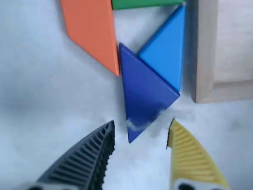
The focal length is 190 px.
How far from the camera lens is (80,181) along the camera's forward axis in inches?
3.14

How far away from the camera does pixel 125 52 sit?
0.10 m

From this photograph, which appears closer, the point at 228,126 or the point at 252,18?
the point at 252,18

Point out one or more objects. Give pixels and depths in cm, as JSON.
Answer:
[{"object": "dark blue triangle", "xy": [144, 92], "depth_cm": 11.4}, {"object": "light blue triangle", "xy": [166, 53], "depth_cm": 10.6}]

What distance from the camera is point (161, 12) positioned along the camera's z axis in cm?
10.5

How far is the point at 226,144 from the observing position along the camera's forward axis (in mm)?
139

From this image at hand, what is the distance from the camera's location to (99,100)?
0.13 meters

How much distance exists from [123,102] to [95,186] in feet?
0.19

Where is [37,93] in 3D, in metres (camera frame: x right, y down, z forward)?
(-0.059, -0.001, 0.124)

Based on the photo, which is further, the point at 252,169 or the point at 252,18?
the point at 252,169

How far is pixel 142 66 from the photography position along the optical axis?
10.7 cm

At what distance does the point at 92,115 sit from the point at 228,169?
11.6cm

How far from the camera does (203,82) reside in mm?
111

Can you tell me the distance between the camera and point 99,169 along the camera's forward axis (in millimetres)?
92

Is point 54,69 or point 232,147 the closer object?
point 54,69

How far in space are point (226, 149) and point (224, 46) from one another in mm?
77

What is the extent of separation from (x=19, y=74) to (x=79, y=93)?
39 mm

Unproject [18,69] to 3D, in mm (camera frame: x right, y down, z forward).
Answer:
(-69, -16, 118)
